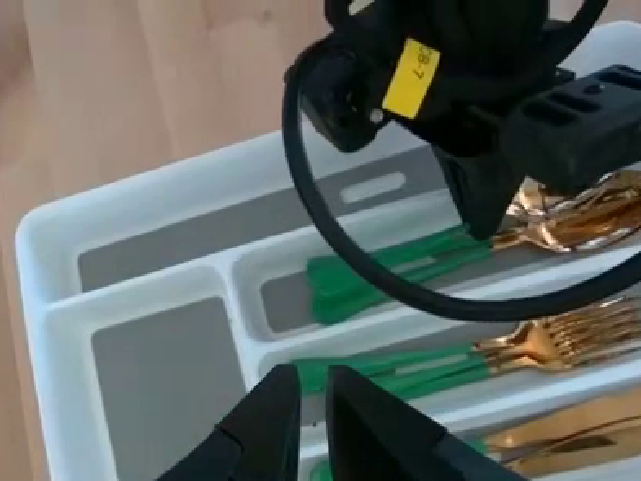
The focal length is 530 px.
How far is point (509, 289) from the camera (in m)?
0.279
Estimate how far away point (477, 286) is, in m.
0.311
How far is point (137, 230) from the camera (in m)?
0.359
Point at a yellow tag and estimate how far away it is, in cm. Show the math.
Pixel: (413, 74)
Edges: (393, 72), (429, 86)
Size in pixels = √((429 - 393)² + (86 - 72)²) = 39 px
Physical size ≈ 1.5 cm
Depth = focal length × physical size / size in pixels = 530 × 1.5 / 39 = 20.4 cm
